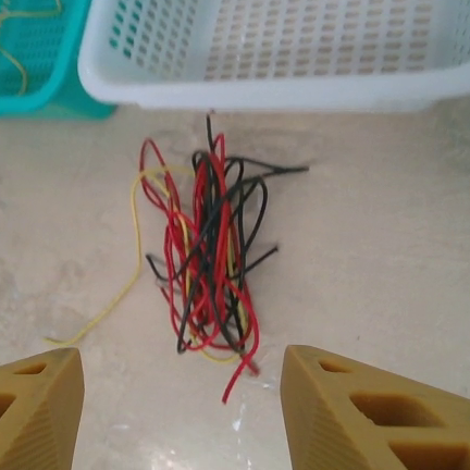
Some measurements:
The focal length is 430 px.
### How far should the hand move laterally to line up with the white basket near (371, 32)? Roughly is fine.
14 centimeters right

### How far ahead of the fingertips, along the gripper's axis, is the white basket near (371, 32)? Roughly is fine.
approx. 27 centimeters

